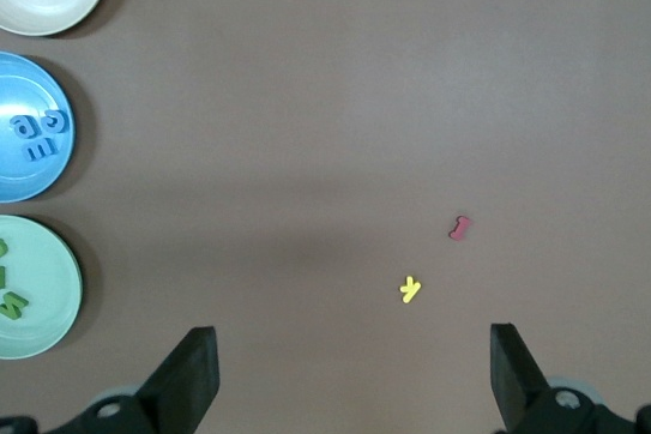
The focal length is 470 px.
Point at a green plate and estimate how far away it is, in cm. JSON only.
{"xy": [41, 267], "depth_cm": 63.2}
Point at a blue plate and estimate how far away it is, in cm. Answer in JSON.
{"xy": [36, 112], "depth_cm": 61.6}
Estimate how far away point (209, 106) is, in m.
0.62
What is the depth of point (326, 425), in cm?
65.8
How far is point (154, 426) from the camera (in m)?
0.11
